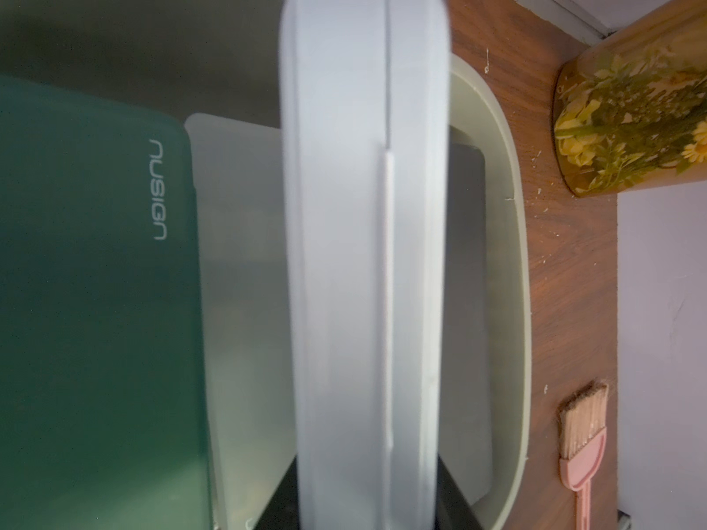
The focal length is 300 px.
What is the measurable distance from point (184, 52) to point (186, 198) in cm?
7.3

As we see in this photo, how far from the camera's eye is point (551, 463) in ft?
1.127

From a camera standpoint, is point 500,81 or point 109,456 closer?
point 109,456

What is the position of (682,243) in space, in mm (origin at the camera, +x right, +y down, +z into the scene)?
(464, -29, 398)

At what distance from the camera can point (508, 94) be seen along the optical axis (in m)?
0.276

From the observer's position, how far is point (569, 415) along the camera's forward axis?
34.3cm

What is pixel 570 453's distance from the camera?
13.70 inches

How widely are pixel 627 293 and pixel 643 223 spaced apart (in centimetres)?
10.4

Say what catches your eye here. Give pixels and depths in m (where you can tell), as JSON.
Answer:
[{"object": "grey-beige box", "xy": [512, 275]}, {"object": "dark green case", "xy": [71, 298], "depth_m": 0.088}, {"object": "pink brush", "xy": [583, 436], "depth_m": 0.366}]

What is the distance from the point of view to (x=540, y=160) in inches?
12.15

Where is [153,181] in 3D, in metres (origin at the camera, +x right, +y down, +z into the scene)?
(-0.063, -0.025, 0.099)

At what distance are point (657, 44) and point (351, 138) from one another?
0.369 metres

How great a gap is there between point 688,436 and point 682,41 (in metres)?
0.508

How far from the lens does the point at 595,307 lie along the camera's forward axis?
0.403m

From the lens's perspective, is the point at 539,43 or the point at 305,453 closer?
the point at 305,453

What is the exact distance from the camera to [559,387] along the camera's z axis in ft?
1.143

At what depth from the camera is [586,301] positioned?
384mm

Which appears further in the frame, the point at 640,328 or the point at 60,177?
the point at 640,328
